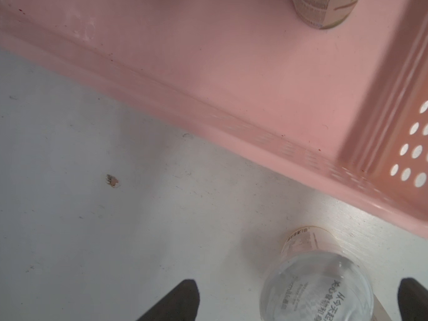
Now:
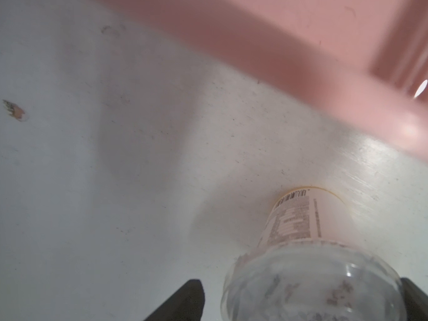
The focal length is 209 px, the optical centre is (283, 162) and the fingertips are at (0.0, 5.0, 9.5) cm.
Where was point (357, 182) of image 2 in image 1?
[338, 224]
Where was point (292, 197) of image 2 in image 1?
[298, 233]
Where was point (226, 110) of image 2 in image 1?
[252, 179]
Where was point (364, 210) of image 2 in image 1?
[345, 244]
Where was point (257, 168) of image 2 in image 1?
[270, 216]
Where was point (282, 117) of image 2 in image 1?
[287, 182]
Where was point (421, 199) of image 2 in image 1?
[382, 235]
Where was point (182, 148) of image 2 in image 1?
[220, 203]
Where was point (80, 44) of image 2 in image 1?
[167, 142]
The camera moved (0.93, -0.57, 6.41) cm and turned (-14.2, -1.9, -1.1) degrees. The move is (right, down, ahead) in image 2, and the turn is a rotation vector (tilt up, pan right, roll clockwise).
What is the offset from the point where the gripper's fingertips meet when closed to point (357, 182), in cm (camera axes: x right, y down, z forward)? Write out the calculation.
Match in image 1: (338, 224)
Lens distortion: small
Without the rotation = (338, 224) rotated by (14.2, 1.9, 1.1) degrees = (342, 172)
Parallax in x = 342 − 357 = -15 px
Pixels from centre = 342 − 283 = 59 px
Depth = (focal length × move right − pixels from centre × move ahead) ÷ parallax = (209 × 0.93 − 59 × 6.41) ÷ (-15) = (194.37 − 378.19) ÷ (-15) = -183.82 ÷ (-15) = 12.3 cm
Right of the camera = (x − centre x) × depth ÷ focal length = (357 − 283) × 12.3 ÷ 209 = 4.4 cm
Down from the camera = (y − centre y) × depth ÷ focal length = (182 − 162) × 12.3 ÷ 209 = 1.2 cm
Offset = (right, down, depth) − fingertips = (4.4, 1.2, 12.3) − (0.0, 5.0, 9.5) = (4.4, -3.8, 2.8) cm
If I closed now, would that point be between the fingertips? no
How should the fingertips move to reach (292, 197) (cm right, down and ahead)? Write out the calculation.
Match in image 1: (298, 233)
Lens distortion: small, but non-square pixels can throw off triangulation
Depth ≈ 11.5 cm
Right of the camera = (x − centre x) × depth ÷ focal length = (292 − 283) × 11.5 ÷ 209 = 0.5 cm
Down from the camera = (y − centre y) × depth ÷ focal length = (197 − 162) × 11.5 ÷ 209 = 1.9 cm
Offset = (right, down, depth) − fingertips = (0.5, 1.9, 11.5) − (0.0, 5.0, 9.5) = (0.5, -3.1, 2.0) cm
If I closed now, would that point be between the fingertips? no
